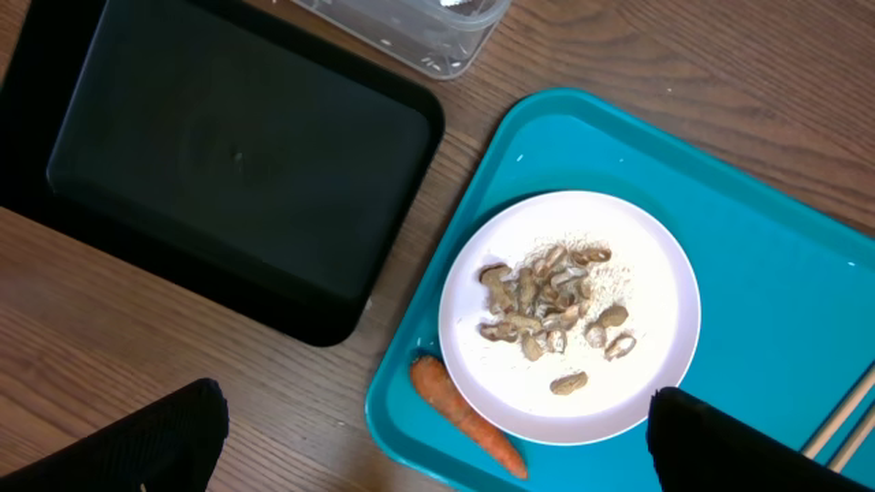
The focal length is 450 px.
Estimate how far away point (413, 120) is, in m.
0.318
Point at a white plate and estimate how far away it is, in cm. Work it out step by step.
Location: (566, 216)
Endpoints: (478, 410), (659, 222)
Apparent size = √((659 - 478)² + (410 - 222)²) = 261 px
True size ≈ 18.5 cm
Depth = focal length · true size / apparent size = 450 · 18.5 / 261 = 31.9 cm
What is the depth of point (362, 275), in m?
0.331
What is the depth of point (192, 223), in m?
0.328
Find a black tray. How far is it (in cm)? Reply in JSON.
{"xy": [216, 148], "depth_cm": 32.2}
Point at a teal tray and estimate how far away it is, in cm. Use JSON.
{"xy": [782, 261], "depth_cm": 32.9}
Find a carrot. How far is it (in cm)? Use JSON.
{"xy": [429, 376], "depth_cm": 31.3}
